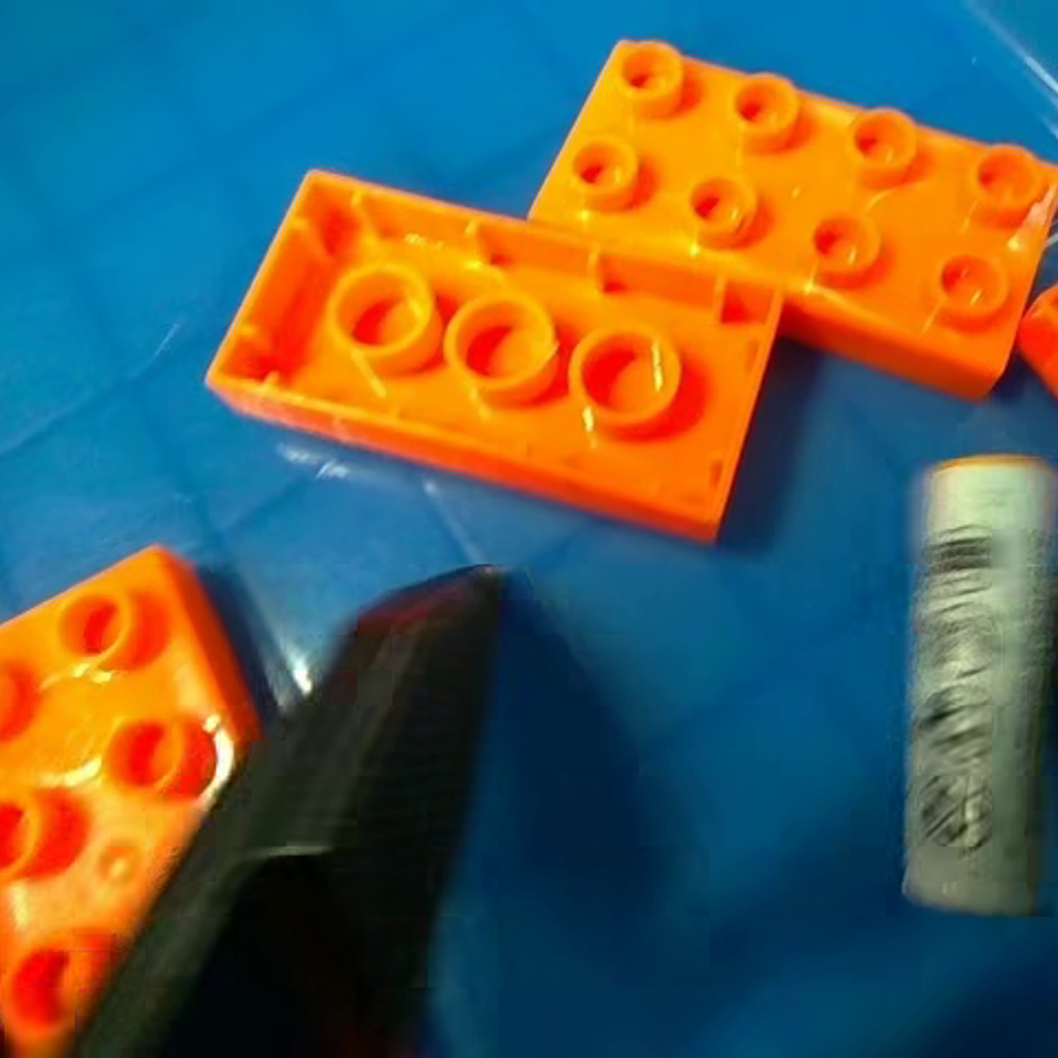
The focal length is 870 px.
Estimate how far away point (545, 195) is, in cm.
11.3
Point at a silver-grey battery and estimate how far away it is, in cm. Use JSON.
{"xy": [975, 816], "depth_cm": 8.8}
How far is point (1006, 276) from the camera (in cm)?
10.8
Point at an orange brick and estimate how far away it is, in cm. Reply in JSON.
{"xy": [895, 232], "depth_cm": 11.2}
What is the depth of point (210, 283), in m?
0.119
